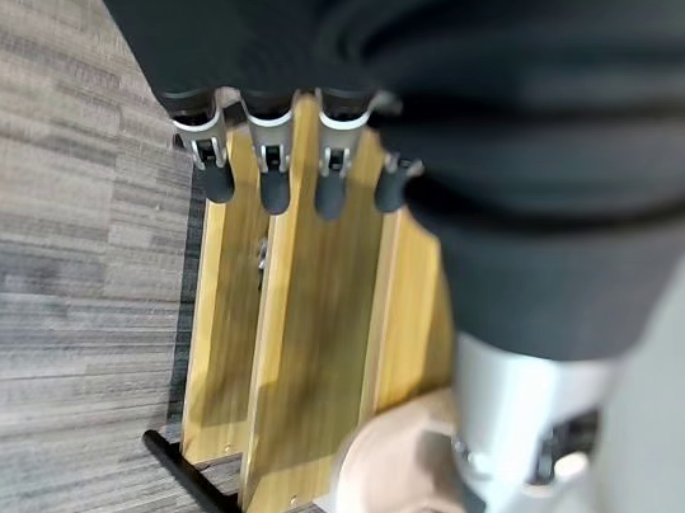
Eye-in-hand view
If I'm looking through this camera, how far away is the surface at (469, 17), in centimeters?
4.7 cm
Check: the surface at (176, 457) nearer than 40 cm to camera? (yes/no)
No
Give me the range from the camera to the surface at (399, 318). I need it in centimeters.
39.4 cm
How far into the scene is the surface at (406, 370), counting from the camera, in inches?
15.7 in
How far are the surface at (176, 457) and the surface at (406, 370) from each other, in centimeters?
42.3 cm
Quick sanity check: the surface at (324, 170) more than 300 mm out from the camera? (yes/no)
No
